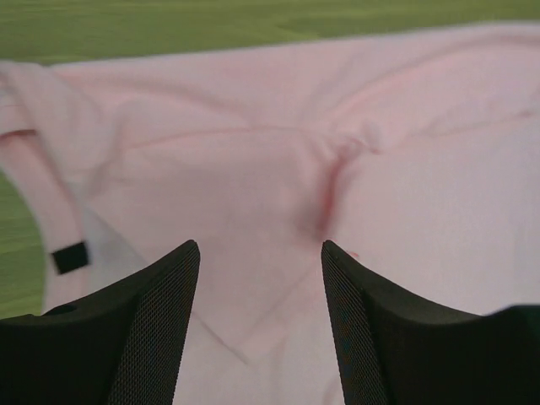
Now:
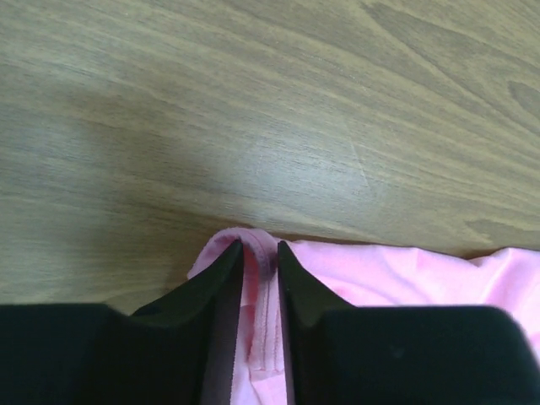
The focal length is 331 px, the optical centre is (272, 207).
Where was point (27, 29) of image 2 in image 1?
out of view
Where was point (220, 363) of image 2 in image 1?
on the gripper
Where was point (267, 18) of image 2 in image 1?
out of view
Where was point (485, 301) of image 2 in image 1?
[348, 98]
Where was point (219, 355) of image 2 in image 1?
on the gripper
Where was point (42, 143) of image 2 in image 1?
out of view
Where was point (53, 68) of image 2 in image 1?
out of view
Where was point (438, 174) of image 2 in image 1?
out of view
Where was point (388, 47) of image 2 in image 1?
out of view
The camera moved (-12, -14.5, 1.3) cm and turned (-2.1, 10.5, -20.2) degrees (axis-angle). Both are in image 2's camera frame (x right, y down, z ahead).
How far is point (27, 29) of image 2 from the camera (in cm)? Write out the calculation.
In image 1: out of view, so can't triangulate
Depth by eye ≈ 11.4 cm
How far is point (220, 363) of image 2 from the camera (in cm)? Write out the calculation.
In image 1: it moves with the camera, so can't triangulate
Depth by eye ≈ 8.7 cm
